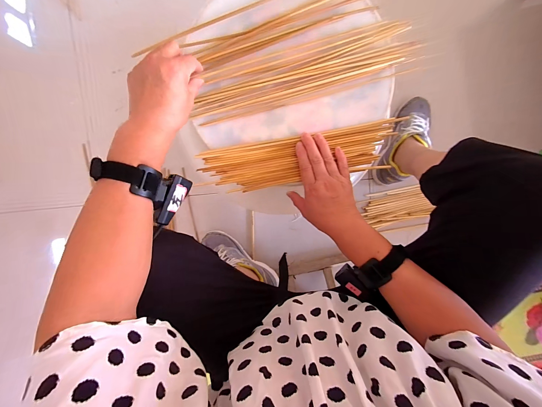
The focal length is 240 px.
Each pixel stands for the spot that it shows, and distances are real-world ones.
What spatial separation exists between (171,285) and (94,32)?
77.2 cm

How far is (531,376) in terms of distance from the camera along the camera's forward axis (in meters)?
0.238

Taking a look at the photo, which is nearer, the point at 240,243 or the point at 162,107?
the point at 162,107

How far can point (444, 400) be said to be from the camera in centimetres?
20.9

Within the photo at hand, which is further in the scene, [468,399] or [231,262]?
[231,262]

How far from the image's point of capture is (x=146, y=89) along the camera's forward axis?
0.284 meters

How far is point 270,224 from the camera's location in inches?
28.80

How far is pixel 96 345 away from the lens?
215mm

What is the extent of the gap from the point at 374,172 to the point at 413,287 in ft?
1.439

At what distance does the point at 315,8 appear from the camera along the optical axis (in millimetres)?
374

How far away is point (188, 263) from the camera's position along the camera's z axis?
0.392 metres

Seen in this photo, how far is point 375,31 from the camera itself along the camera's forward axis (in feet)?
1.243

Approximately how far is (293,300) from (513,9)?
1.064 metres

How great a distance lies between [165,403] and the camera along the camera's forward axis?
22.8 cm

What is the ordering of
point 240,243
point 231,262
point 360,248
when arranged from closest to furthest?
point 360,248, point 231,262, point 240,243

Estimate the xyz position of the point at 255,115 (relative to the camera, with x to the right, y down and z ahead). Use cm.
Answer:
(-2.5, -14.3, 39.3)

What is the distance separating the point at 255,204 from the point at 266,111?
0.370 meters

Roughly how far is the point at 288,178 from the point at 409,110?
1.631 feet

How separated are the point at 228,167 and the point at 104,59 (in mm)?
622

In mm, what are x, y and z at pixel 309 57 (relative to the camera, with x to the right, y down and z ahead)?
(61, -231, 384)

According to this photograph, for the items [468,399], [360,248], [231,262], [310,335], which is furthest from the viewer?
[231,262]

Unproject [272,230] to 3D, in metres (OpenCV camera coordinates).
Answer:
(0.005, 0.081, 0.734)

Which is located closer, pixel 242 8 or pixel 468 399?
pixel 468 399
